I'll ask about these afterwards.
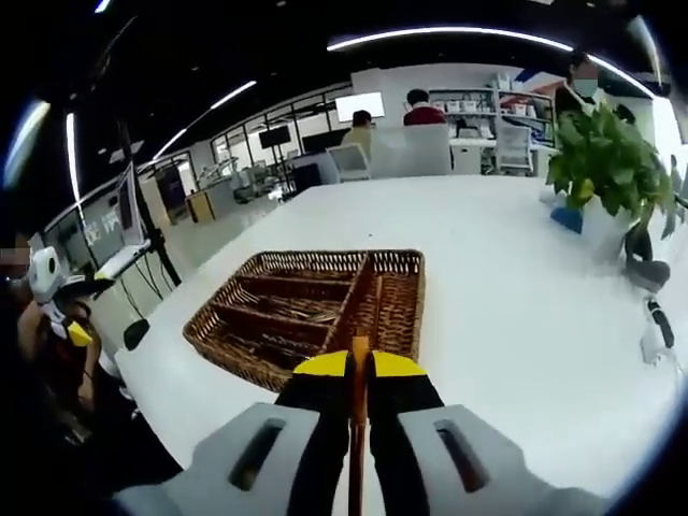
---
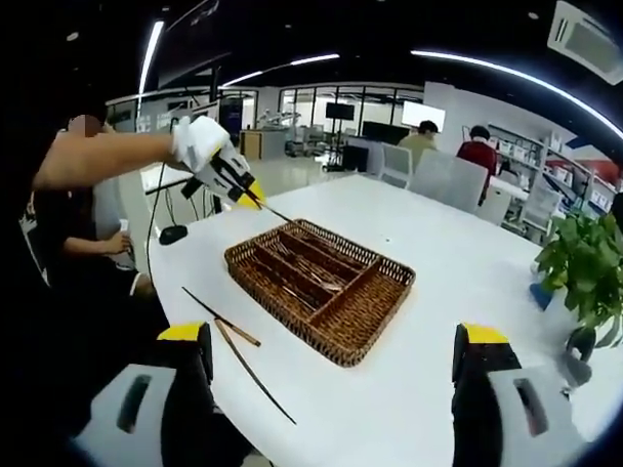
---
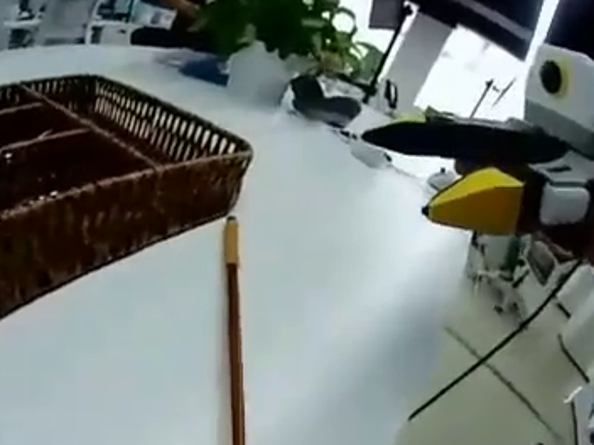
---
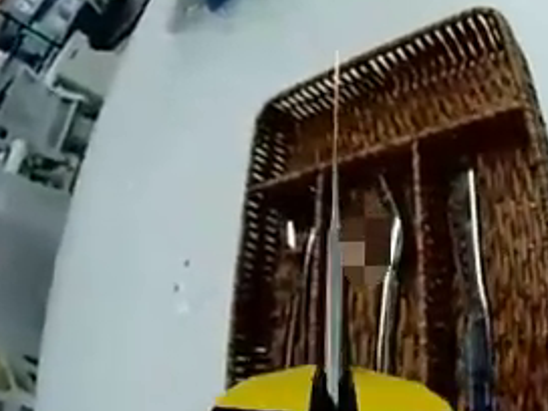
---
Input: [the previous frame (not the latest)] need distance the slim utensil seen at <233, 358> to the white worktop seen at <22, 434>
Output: Around 0.105 m
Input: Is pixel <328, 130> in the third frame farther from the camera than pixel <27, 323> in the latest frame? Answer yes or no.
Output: No
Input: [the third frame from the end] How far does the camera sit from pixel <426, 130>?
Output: Around 1.990 m
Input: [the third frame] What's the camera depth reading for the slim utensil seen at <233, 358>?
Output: Around 0.159 m
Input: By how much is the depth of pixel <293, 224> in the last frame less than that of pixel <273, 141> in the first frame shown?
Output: 3.232 m
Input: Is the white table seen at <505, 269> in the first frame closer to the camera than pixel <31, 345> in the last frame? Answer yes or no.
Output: Yes
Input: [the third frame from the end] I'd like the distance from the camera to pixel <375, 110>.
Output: Around 4.680 m
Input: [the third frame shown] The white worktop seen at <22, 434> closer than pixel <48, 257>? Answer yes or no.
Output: Yes
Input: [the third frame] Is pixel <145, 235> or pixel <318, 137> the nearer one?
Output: Pixel <145, 235>
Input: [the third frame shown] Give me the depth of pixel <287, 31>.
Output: Around 0.633 m
